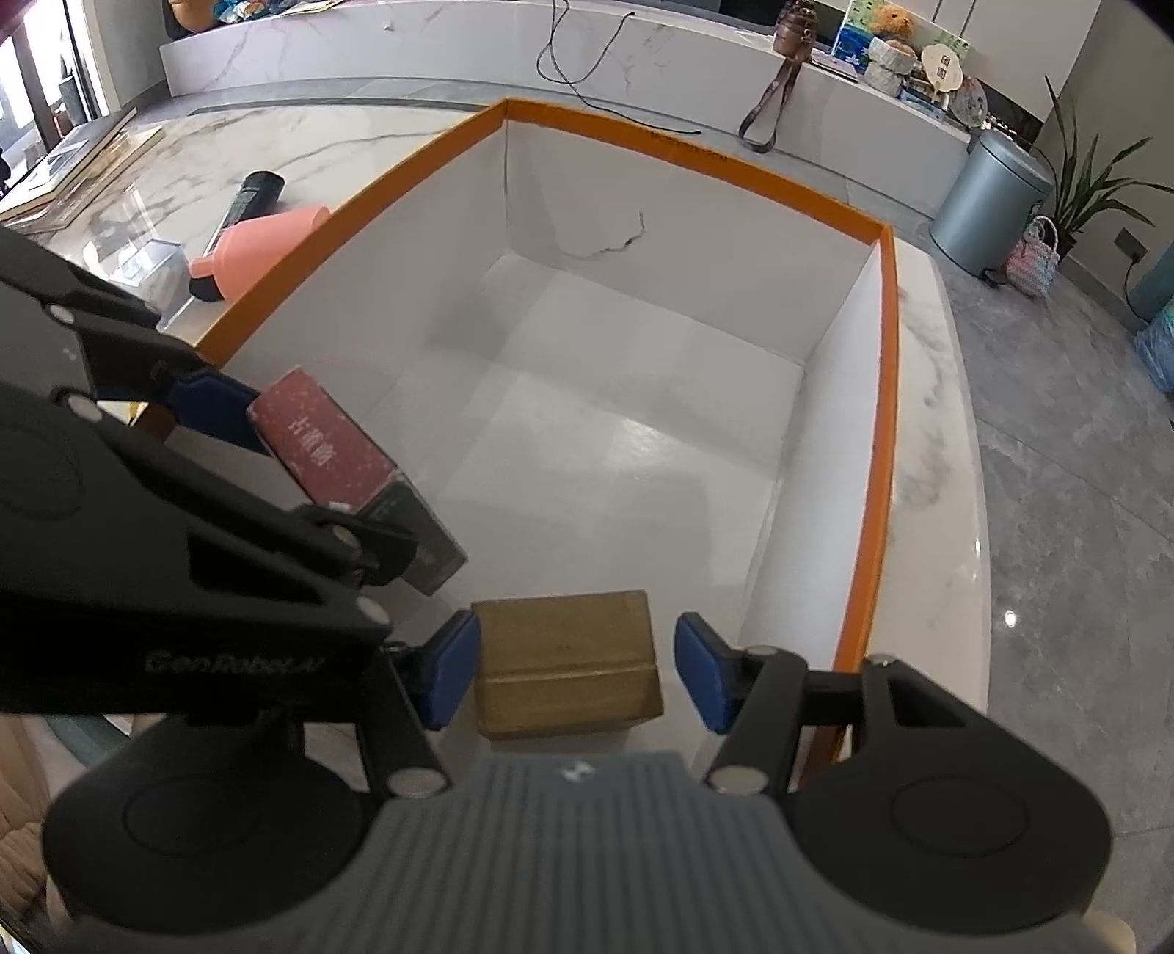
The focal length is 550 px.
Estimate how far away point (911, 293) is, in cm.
37.7
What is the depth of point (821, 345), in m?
0.28
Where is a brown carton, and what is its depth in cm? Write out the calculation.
Position in the image: (566, 672)
Edge pixels: (558, 596), (571, 734)
Apparent size = sqrt((571 - 558)^2 + (734 - 596)^2) = 139 px
Actual size ≈ 4.3 cm
Depth = focal length * actual size / apparent size = 550 * 4.3 / 139 = 17.0 cm
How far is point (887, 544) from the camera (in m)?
0.26
